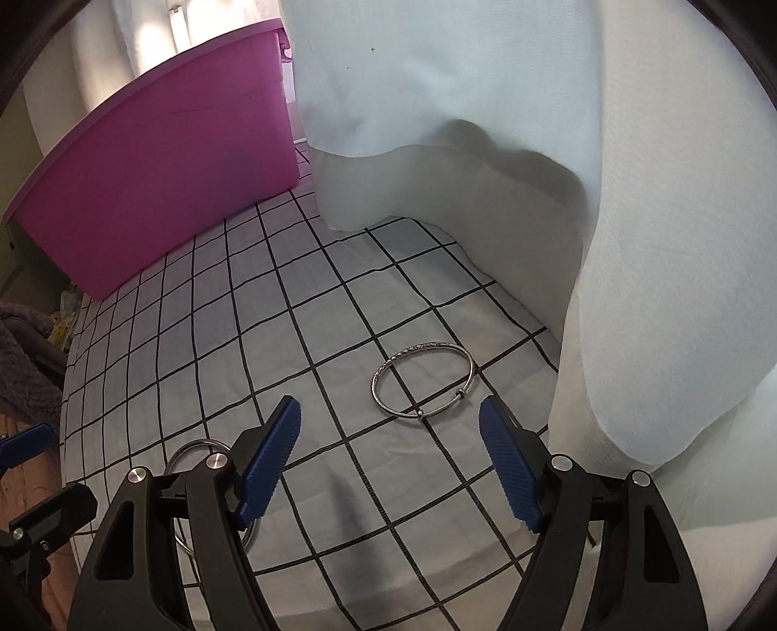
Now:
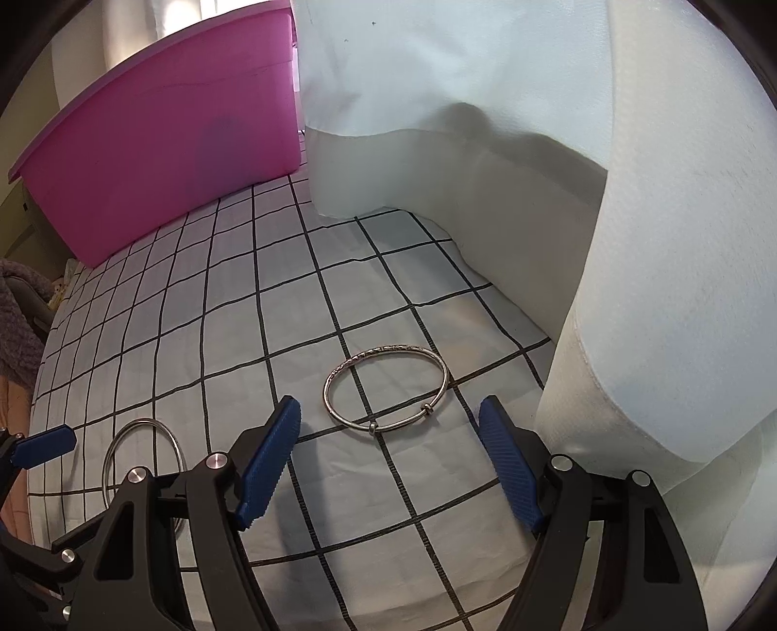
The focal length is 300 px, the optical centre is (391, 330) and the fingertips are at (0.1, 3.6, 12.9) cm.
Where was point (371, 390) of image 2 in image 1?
[411, 383]
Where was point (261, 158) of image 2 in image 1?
[263, 178]
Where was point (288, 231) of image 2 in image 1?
[305, 248]
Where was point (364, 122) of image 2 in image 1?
[371, 143]
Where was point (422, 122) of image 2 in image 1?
[423, 138]
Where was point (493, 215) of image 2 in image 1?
[495, 222]
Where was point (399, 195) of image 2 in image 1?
[404, 205]
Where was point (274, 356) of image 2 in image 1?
[319, 365]
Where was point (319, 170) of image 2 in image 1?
[329, 189]
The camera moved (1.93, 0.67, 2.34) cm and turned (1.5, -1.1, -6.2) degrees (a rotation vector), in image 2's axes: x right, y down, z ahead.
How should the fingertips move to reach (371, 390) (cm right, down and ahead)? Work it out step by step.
In image 1: (411, 383)
Lens distortion: small
Corrected for the turn = (411, 383) rotated by (-1.5, 1.1, 6.2) degrees = (411, 393)
Shift in x = 411 - 371 = 40 px
Pixels from centre = 411 - 391 = 20 px
Depth = (focal length · move right - pixels from centre · move ahead) / shift = (300 · 1.93 - 20 · 2.34) / 40 = (579 - 46.8) / 40 = 532.2 / 40 = 13.3 cm
Right of the camera = (x - centre x) · depth / focal length = (371 - 391) · 13.3 / 300 = -0.9 cm
Down from the camera = (y - centre y) · depth / focal length = (390 - 330) · 13.3 / 300 = 2.7 cm
Offset = (right, down, depth) - fingertips = (-0.9, 2.7, 13.3) - (0.1, 3.6, 12.9) = (-1.0, -0.9, 0.4) cm
Between the fingers? maybe
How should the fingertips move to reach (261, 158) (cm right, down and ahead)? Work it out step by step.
In image 1: (263, 178)
Lens distortion: too large to triangulate
Depth by eye ≈ 23.6 cm
Right of the camera ≈ -12.6 cm
Down from the camera ≈ -16.7 cm
Offset = (right, down, depth) - fingertips = (-12.6, -16.7, 23.6) - (0.1, 3.6, 12.9) = (-12.7, -20.3, 10.7) cm
Between the fingers? no
